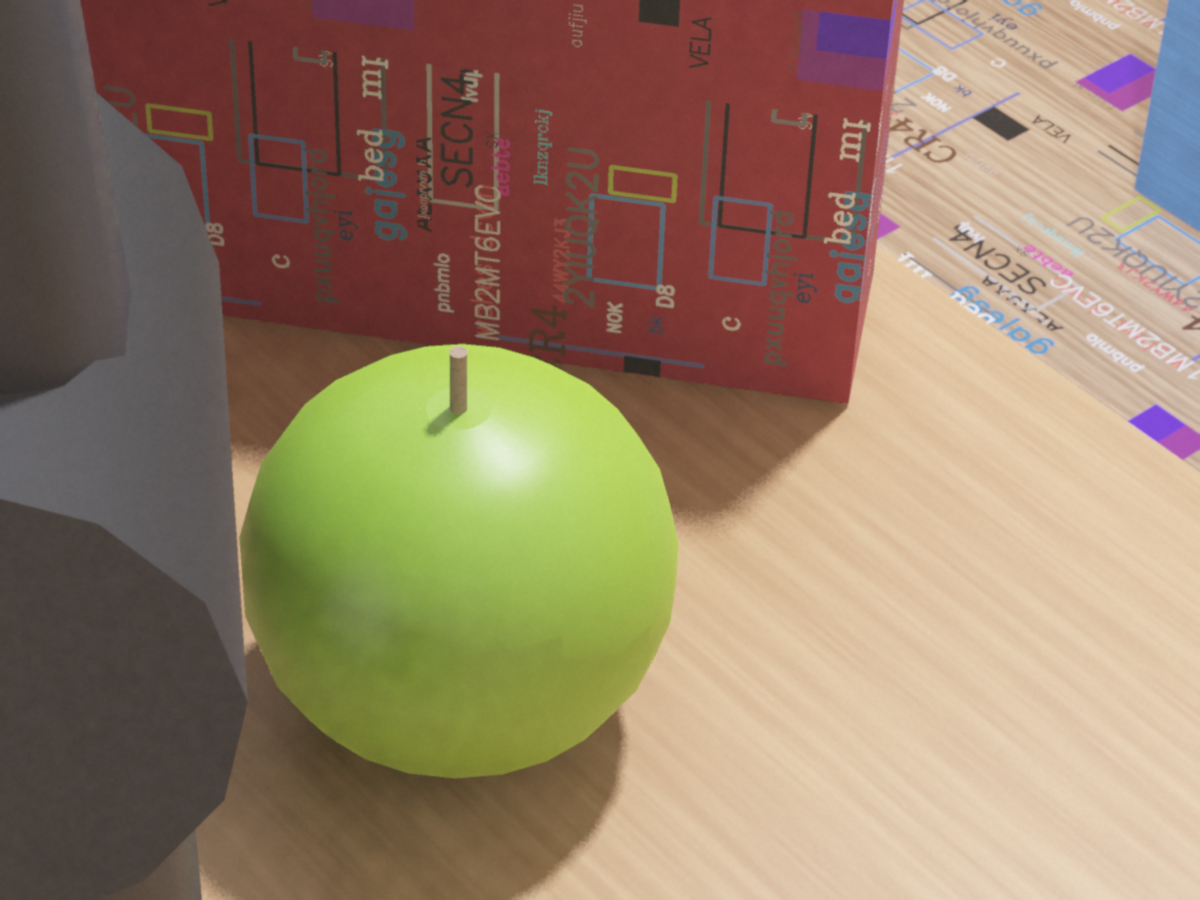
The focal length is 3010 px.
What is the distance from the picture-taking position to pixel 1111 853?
0.437 meters

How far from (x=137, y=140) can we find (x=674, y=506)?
21.3 centimetres

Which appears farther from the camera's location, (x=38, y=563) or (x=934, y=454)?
(x=934, y=454)

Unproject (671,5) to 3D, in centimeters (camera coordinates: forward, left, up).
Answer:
(46.2, -1.1, 6.8)

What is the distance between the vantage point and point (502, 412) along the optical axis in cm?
41.7

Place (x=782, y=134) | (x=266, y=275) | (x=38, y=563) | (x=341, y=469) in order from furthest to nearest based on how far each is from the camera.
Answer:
1. (x=266, y=275)
2. (x=782, y=134)
3. (x=341, y=469)
4. (x=38, y=563)

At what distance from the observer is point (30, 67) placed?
23.4cm

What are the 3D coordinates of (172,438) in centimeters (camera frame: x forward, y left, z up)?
(26.0, 3.7, 0.1)

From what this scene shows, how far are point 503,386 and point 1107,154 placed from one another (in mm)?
1762

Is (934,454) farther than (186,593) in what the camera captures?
Yes

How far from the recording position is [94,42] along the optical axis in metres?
0.487

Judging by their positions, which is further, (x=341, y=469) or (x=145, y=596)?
(x=341, y=469)

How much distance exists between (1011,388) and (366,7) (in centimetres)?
12.9

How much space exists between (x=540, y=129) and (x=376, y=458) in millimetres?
91

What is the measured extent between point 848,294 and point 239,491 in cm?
10.5

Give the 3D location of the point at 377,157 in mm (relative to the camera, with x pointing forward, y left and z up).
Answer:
(492, 36, 48)

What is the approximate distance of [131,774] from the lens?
261 mm

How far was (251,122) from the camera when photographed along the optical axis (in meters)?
0.492

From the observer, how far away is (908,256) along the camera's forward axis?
2038mm

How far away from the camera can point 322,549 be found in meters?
0.410

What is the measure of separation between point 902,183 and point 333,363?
1616 mm

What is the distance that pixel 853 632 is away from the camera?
0.469 meters

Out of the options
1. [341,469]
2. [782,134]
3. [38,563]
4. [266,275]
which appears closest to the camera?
[38,563]
